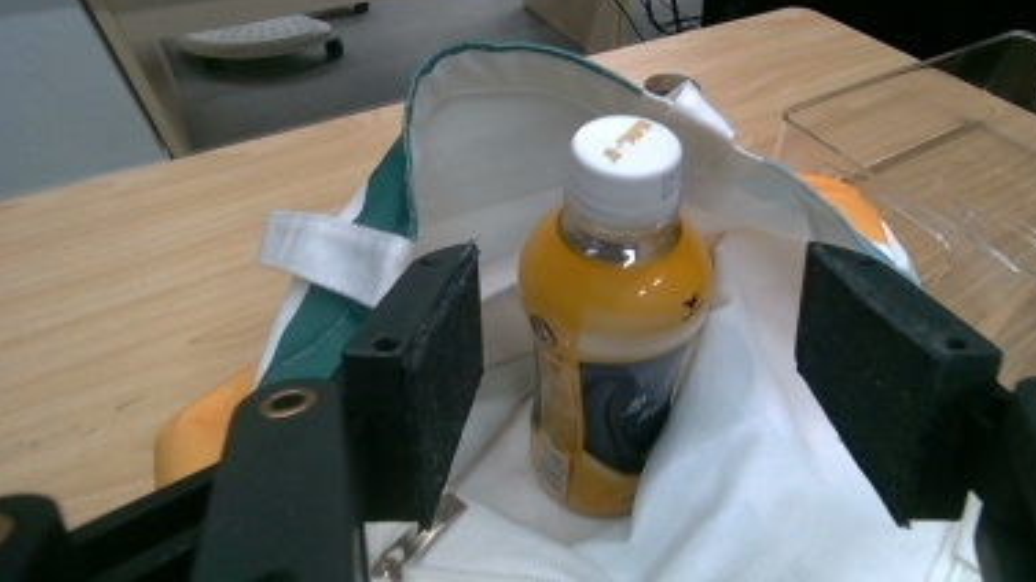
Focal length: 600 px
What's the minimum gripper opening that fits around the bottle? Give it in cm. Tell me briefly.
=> 5.1 cm, roughly.
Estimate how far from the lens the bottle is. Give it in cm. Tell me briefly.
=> Somewhere near 16.3 cm.
